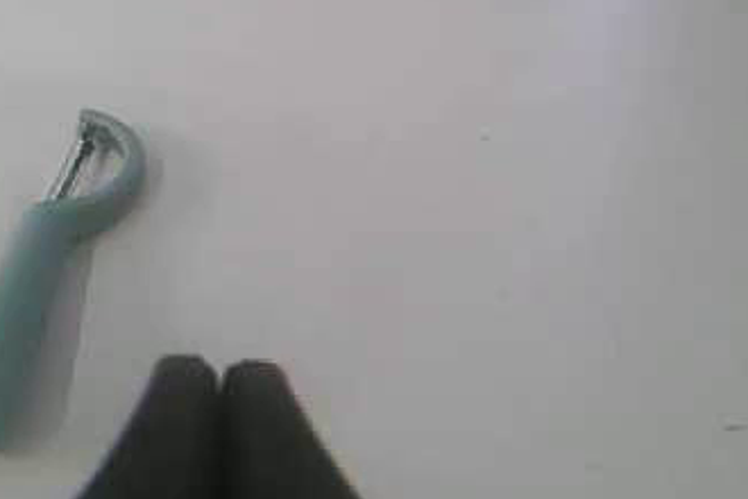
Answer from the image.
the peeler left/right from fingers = left by 5.9 centimeters
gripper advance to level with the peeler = 21.4 centimeters
